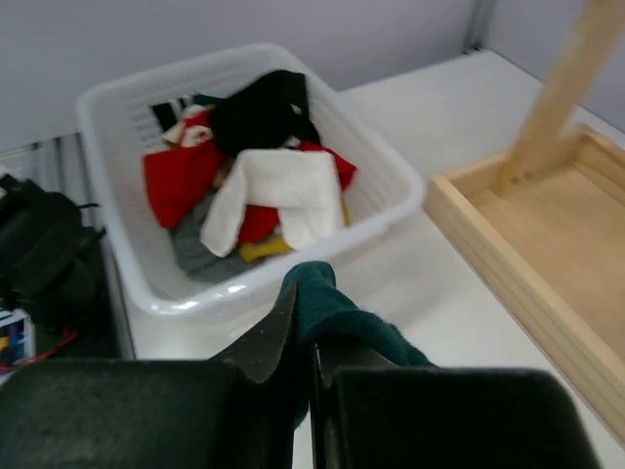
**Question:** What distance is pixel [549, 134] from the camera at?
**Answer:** 16.0 inches.

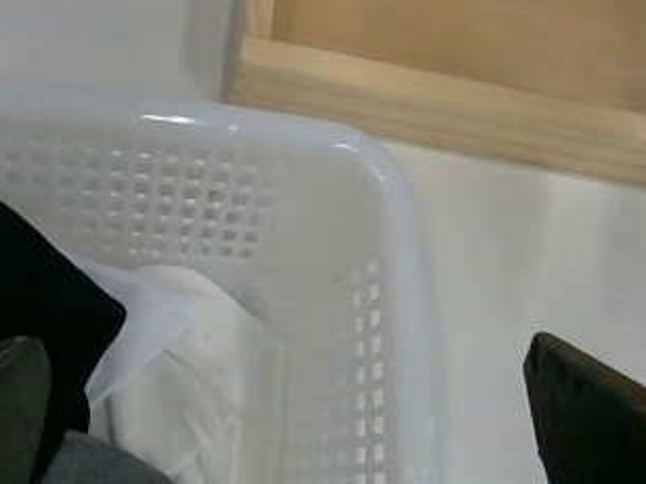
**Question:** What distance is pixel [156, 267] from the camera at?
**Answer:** 15.1 inches.

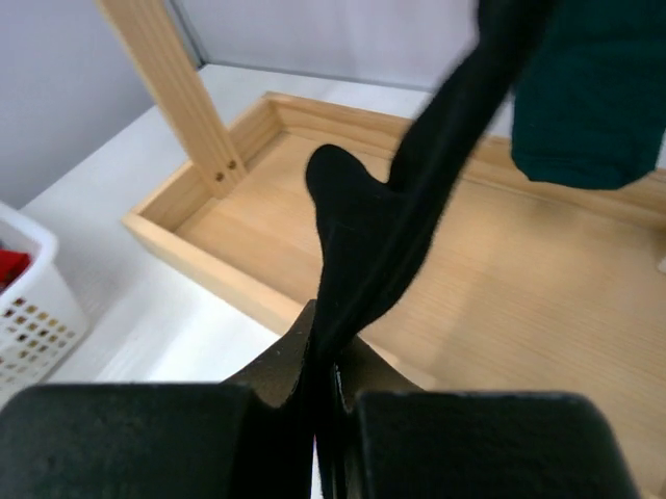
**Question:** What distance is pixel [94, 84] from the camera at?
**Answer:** 26.2 inches.

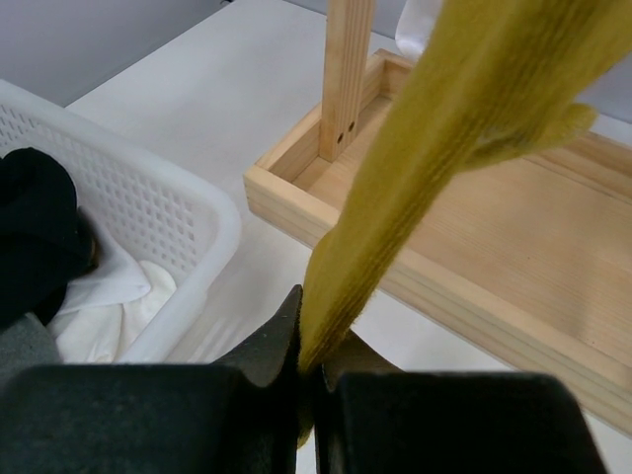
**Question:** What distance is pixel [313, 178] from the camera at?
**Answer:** 15.1 inches.

